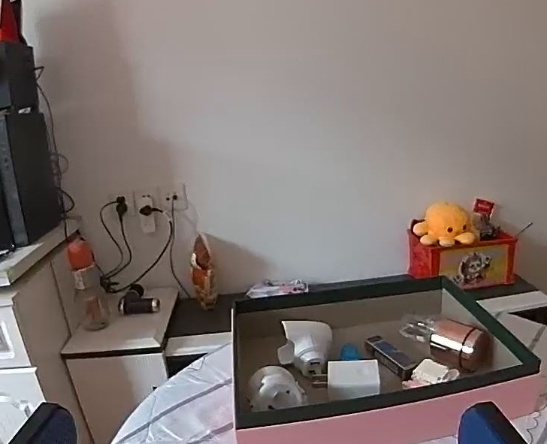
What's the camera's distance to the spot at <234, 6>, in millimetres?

Its depth is about 1332 mm.

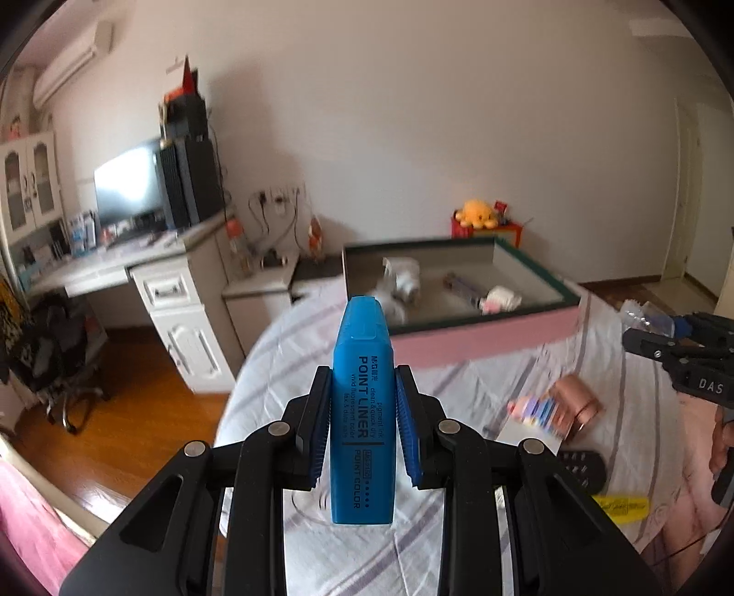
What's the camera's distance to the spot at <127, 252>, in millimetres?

Its depth is about 818 mm.

